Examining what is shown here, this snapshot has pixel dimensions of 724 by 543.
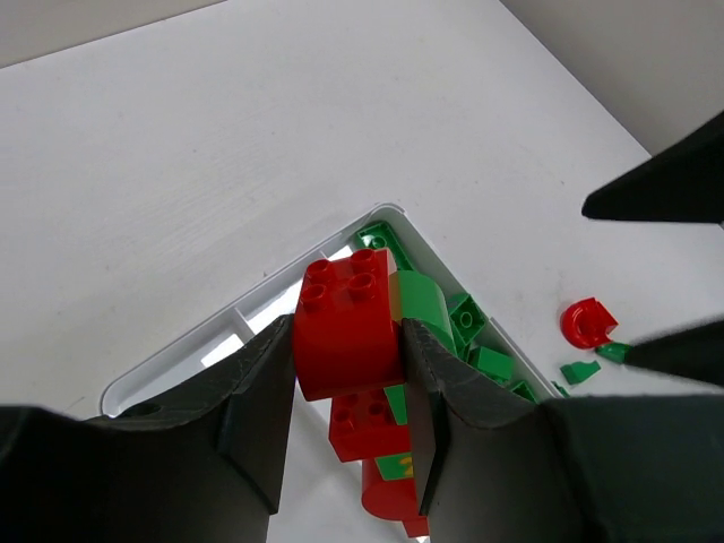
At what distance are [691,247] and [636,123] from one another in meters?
0.20

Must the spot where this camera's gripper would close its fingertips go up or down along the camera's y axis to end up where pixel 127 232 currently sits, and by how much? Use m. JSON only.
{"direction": "up", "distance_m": 0.052}

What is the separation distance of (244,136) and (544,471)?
0.43 m

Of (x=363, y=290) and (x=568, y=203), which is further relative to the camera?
(x=568, y=203)

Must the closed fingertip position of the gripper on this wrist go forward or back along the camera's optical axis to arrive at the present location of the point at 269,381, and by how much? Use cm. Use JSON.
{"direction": "back", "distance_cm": 4.8}

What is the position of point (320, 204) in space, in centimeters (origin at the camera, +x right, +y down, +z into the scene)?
(-4.2, -6.9, 41.4)

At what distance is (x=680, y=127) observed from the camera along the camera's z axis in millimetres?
611

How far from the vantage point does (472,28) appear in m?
0.59

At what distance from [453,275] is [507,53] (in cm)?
39.1

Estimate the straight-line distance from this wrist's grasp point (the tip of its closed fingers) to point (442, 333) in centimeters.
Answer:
3.6

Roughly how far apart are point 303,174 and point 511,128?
279 millimetres

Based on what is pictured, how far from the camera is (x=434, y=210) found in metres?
0.45

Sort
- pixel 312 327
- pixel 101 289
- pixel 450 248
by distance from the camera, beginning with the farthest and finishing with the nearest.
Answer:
pixel 450 248, pixel 101 289, pixel 312 327

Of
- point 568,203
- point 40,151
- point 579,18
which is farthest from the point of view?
point 579,18

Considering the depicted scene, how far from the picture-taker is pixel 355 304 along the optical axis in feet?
0.45

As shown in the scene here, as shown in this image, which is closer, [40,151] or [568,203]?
[40,151]

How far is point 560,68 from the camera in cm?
62.3

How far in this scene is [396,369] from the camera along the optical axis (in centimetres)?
13.1

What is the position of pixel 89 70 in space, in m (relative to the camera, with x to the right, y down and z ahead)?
(-0.245, -0.184, 0.389)

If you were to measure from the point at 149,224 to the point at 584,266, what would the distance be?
442 millimetres

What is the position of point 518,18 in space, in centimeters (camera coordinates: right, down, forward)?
(23.5, -39.7, 67.1)

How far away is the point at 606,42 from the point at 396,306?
665 mm

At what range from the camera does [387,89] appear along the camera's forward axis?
497mm

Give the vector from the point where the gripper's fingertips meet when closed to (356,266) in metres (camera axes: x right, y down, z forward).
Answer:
(0.003, -0.020, 0.004)

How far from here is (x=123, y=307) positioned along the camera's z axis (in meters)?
0.33

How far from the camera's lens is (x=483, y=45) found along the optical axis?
1.917 feet

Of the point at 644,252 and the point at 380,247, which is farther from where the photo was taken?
the point at 644,252
